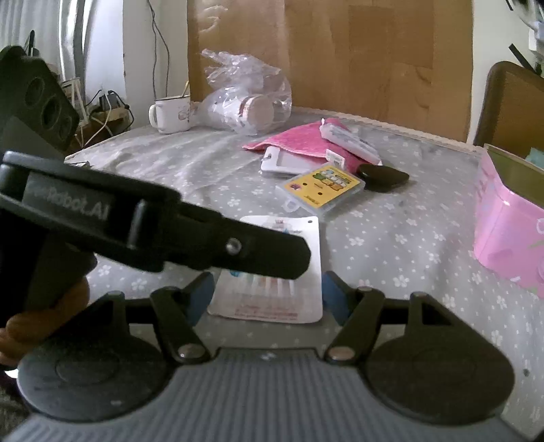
camera range to the spot at (354, 43): 39.8cm
the spot at (357, 271)-the spot at (239, 101) closer to camera: The spot at (357, 271)
the spot at (144, 282) depth estimate: 16.8cm
the spot at (449, 116) depth estimate: 37.4cm
the spot at (471, 129) vs the spot at (401, 391) closest: The spot at (401, 391)
Distance (the spot at (239, 101), the spot at (449, 116)): 43.3cm
distance the spot at (471, 129) to the spot at (354, 43): 28.9cm
